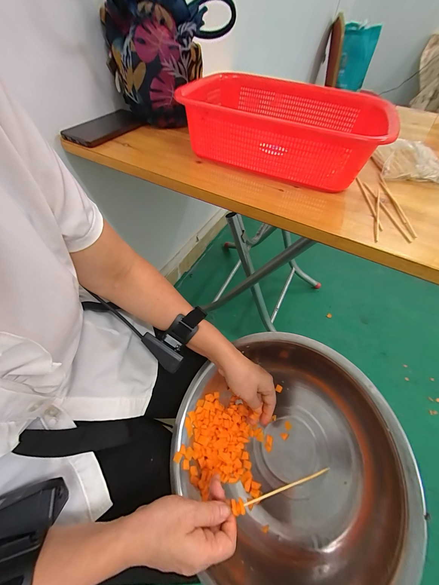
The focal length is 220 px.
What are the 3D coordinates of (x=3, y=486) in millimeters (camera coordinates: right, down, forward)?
(-222, 200, 228)

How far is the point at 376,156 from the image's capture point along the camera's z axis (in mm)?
426

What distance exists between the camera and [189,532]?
0.709ft

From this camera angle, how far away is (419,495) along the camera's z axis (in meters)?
0.19

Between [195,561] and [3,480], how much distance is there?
0.21 metres

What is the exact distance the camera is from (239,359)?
31.8 cm

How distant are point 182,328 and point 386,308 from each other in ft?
3.78

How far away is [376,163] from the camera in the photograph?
0.42m

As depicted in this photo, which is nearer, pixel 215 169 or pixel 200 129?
pixel 200 129

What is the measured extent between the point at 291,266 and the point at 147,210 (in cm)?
71.2

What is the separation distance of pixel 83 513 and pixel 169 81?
0.67 meters

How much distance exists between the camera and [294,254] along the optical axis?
21.37 inches

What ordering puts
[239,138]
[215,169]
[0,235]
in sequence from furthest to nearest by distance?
1. [215,169]
2. [239,138]
3. [0,235]

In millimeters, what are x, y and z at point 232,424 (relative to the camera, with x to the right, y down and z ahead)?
(23, 223, 373)

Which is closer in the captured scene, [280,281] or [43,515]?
[43,515]

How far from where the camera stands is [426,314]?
1061 millimetres

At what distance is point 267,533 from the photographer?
290 millimetres

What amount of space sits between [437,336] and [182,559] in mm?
1319

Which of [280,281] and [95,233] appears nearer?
[95,233]

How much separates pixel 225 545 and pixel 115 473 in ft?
0.50

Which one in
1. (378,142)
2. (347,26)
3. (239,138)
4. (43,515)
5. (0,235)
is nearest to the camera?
(0,235)

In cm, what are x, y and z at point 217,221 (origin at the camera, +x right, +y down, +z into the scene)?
(-0.9, -38.5, 120.6)

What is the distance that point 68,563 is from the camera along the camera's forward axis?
0.636 feet
